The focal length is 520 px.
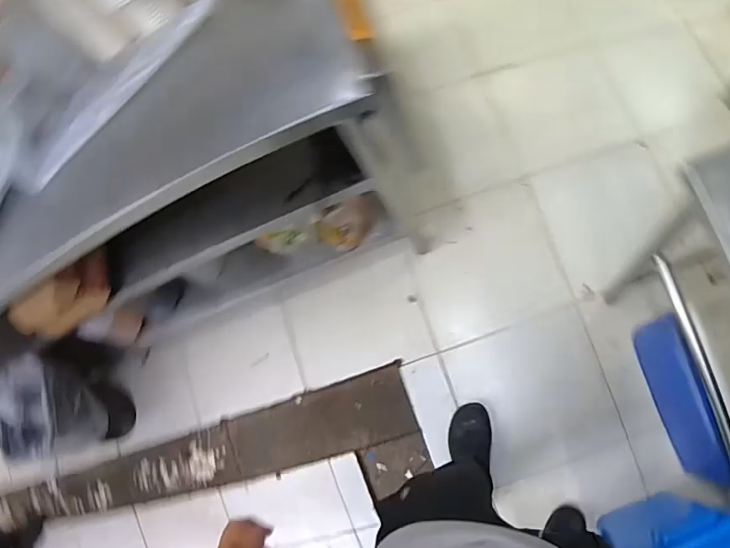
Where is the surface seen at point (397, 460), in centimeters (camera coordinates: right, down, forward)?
(7.3, 51.5, 137.3)

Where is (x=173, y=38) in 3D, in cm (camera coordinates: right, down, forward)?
(-34.9, -39.0, 77.7)

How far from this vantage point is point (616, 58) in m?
1.459

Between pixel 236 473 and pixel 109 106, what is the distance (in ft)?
3.765

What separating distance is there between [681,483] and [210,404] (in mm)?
1411

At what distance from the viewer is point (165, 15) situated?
30.26 inches

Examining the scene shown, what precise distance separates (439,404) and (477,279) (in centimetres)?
36.7

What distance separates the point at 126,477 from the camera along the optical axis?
5.276ft

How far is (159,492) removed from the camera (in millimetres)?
1611

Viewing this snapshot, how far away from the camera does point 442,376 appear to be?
54.78 inches

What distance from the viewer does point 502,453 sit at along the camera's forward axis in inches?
51.04

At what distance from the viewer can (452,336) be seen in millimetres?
1401

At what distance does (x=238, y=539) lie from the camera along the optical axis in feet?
2.076

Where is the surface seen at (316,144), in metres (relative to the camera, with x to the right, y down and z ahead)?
(-0.099, -0.247, 0.981)

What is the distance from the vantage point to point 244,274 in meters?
1.465
